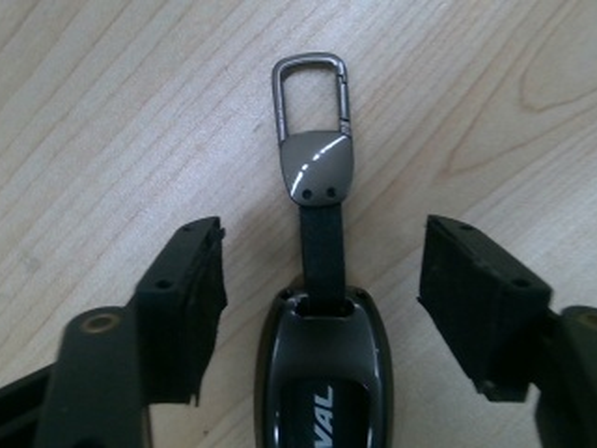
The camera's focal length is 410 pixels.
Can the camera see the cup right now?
No.

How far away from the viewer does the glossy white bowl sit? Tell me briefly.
I don't see a glossy white bowl.

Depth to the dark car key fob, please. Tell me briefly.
The camera is separated from the dark car key fob by 116 millimetres.

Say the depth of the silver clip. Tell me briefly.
In this image, the depth of the silver clip is roughly 120 millimetres.

